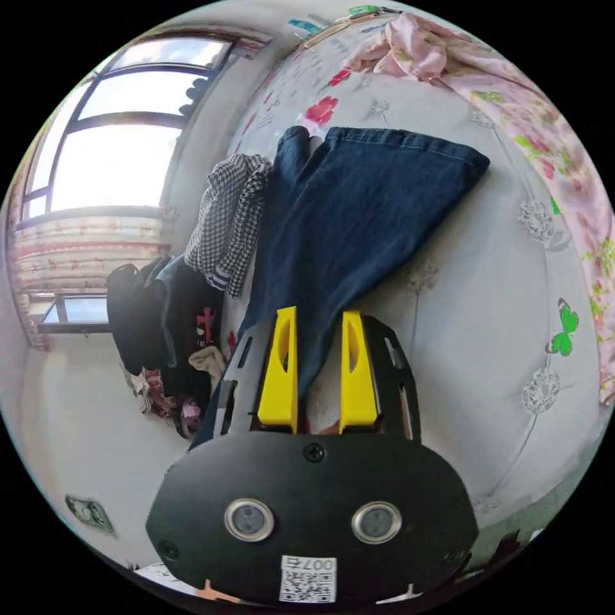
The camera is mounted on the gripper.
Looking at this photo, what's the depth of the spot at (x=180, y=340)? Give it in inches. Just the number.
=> 22.0
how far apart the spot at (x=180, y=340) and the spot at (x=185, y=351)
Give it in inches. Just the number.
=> 2.2
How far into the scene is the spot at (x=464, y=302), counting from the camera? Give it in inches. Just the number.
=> 4.2
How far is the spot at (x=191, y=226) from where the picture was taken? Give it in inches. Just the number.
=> 47.8
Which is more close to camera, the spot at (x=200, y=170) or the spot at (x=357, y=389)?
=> spot at (x=357, y=389)
